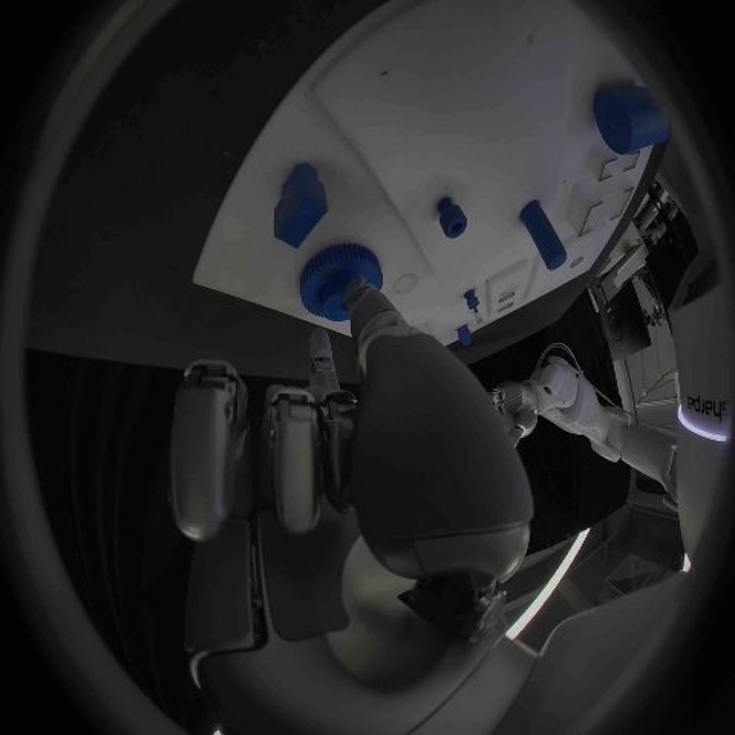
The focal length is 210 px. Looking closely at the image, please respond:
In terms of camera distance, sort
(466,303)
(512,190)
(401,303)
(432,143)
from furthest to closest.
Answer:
1. (466,303)
2. (401,303)
3. (512,190)
4. (432,143)

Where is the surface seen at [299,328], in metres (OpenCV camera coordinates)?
(-0.064, -0.031, 0.201)

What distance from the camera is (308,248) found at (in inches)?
4.57

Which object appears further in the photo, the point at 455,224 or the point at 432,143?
the point at 455,224

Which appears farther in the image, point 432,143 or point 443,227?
point 443,227

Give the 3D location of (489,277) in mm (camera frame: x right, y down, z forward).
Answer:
(142, -80, 198)

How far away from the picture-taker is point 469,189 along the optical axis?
0.09 metres

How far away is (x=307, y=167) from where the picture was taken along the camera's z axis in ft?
0.24

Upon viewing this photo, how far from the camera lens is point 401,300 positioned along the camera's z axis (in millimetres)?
199

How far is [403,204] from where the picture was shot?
0.293 feet

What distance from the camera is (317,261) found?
0.12 metres

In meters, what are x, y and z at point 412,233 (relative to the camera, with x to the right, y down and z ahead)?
(0.029, -0.062, 0.109)

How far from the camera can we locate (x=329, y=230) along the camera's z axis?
11.0 cm

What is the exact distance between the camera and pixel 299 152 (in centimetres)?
6.8

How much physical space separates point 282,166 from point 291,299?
89 millimetres

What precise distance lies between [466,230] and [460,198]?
0.03 metres

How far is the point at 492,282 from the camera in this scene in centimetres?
19.7

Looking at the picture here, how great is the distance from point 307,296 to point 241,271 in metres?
0.05

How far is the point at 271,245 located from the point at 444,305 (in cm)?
19.7

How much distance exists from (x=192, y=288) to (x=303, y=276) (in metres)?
0.08

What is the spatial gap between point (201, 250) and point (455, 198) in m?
0.15

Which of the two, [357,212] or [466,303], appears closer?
[357,212]

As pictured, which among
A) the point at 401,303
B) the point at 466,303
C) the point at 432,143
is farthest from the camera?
the point at 466,303
